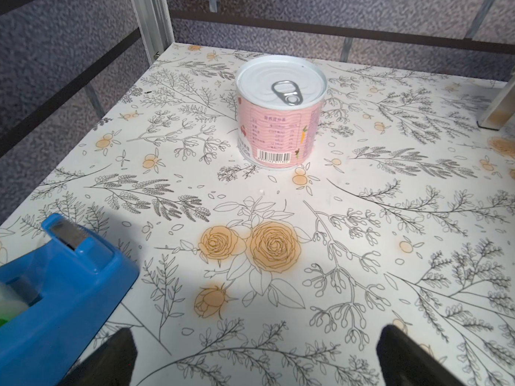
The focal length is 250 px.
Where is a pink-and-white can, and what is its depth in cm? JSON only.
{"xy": [280, 108], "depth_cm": 18.0}
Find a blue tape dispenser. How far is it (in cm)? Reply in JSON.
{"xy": [21, 309], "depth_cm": 12.0}
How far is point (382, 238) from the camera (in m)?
0.188
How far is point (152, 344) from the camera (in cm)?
14.6
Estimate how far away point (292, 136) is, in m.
0.201
